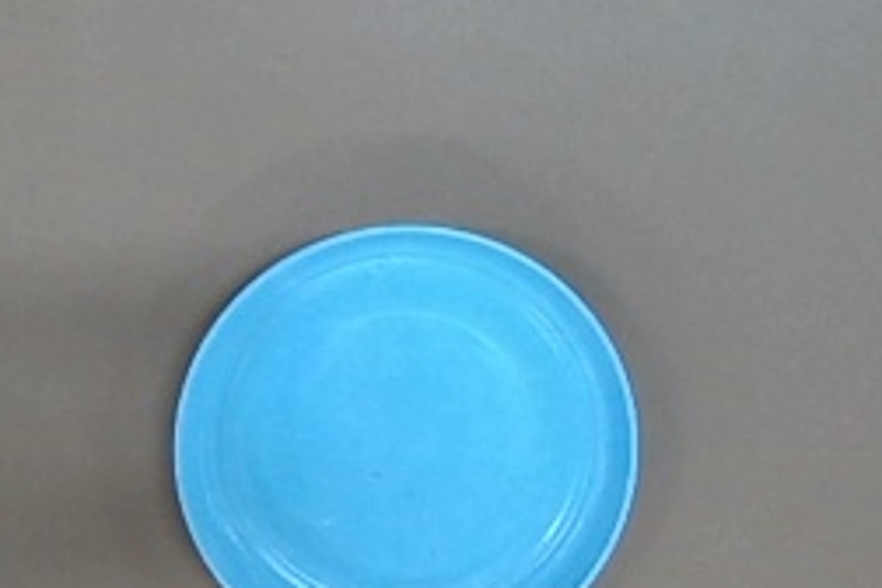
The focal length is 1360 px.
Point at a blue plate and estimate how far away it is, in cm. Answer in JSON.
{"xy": [404, 446], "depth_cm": 59.5}
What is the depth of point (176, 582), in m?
0.616
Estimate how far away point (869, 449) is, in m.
0.592
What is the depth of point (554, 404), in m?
0.585
